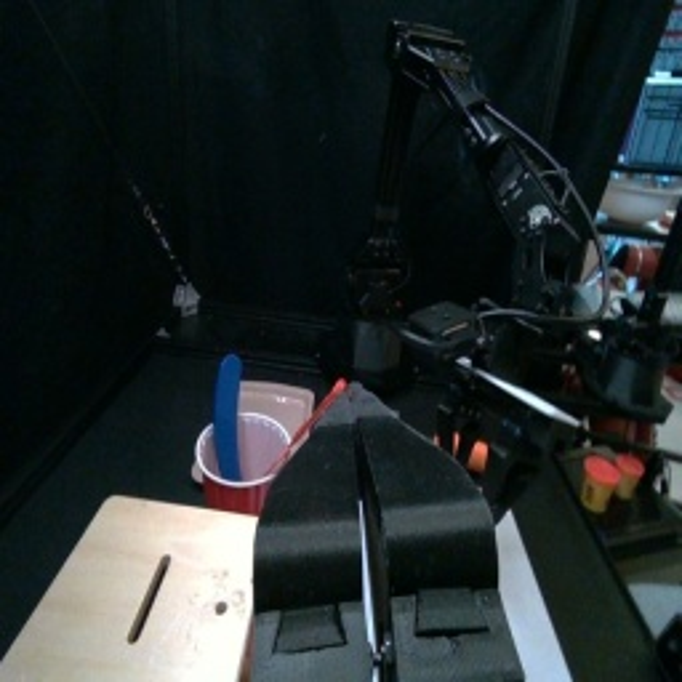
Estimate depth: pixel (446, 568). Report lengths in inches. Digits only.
2.8
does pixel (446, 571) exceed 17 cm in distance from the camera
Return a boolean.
false
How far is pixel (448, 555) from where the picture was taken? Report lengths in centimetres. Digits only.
7.1
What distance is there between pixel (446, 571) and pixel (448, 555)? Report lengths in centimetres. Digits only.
0.2
